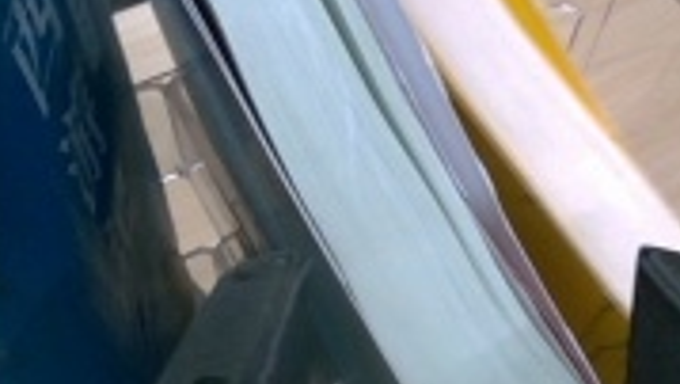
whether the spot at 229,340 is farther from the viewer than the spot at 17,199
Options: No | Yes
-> No
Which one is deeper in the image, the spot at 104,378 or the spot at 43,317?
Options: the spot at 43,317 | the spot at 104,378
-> the spot at 104,378
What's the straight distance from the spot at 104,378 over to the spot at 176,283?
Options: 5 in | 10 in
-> 5 in
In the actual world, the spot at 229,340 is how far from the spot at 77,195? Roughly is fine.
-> 4 in
